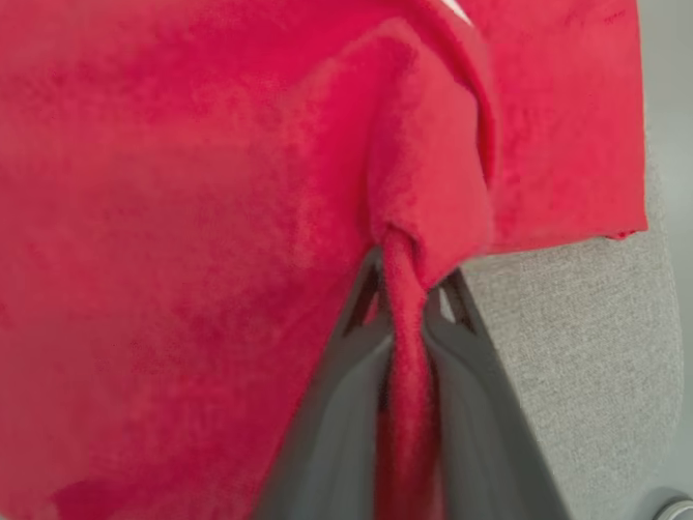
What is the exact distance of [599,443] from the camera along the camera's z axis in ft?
0.702

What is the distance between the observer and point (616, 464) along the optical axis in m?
0.216

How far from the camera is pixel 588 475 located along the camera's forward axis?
211mm

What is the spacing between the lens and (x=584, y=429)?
0.213m

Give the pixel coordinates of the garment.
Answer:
[118, 156]
